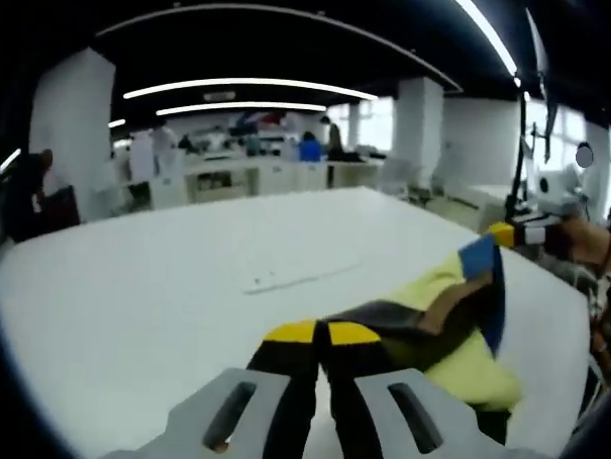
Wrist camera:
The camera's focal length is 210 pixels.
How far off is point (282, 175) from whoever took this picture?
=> ~2247 millimetres
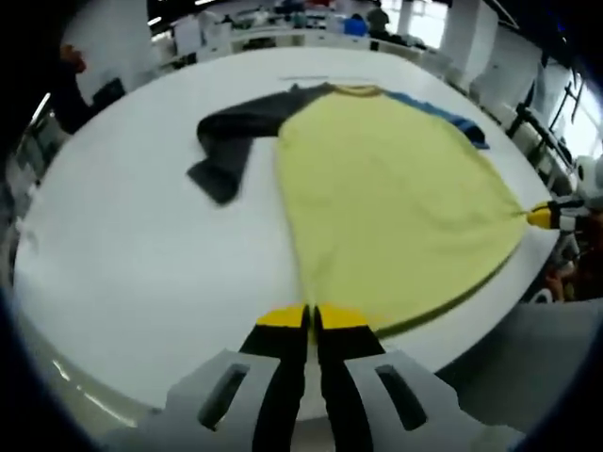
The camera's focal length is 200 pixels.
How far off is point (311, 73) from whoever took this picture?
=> ~420 millimetres
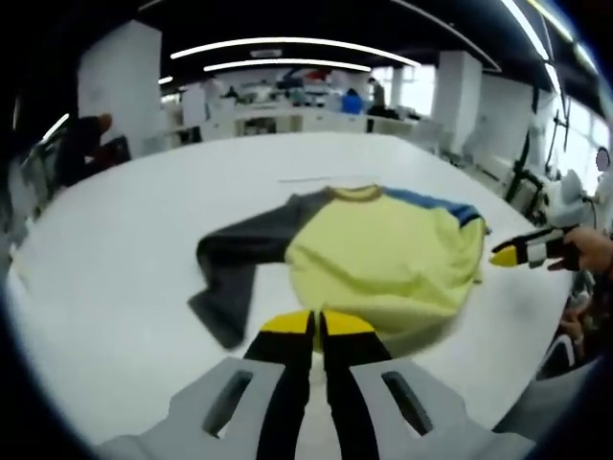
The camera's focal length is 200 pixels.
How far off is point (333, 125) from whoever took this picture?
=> ~2207 millimetres
